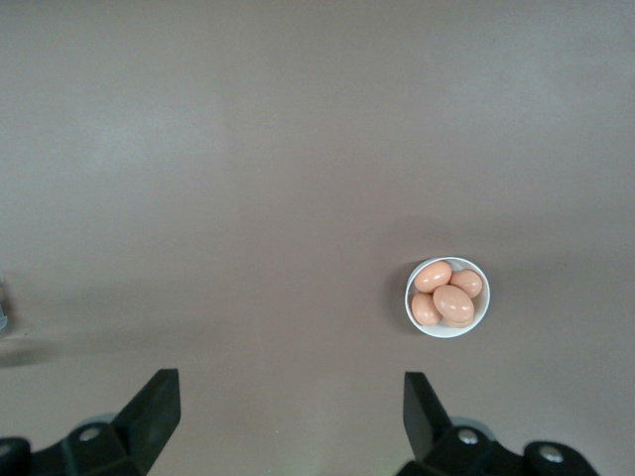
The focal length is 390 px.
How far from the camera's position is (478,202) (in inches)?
21.60

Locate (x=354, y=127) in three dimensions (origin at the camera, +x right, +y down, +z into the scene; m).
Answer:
(0.048, -0.155, 0.530)

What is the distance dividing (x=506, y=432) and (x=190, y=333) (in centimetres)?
53.3

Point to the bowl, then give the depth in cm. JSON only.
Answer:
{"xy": [409, 303], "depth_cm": 56.1}

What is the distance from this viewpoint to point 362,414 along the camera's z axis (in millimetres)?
616

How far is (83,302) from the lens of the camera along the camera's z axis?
22.91 inches

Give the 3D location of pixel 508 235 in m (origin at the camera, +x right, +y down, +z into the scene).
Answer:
(0.275, -0.006, 0.558)

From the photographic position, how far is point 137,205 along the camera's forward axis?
1.814 ft

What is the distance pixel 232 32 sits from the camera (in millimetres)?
507

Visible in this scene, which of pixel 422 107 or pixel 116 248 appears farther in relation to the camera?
pixel 116 248

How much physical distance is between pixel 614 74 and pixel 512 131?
149 mm

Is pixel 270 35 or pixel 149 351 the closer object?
pixel 270 35

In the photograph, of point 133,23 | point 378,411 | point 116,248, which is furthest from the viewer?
point 378,411

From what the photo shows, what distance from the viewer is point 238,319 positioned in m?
0.59

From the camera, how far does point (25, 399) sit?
2.015ft

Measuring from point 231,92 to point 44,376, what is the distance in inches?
21.00

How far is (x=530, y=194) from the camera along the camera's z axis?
54.6cm

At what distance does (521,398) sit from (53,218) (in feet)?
2.52
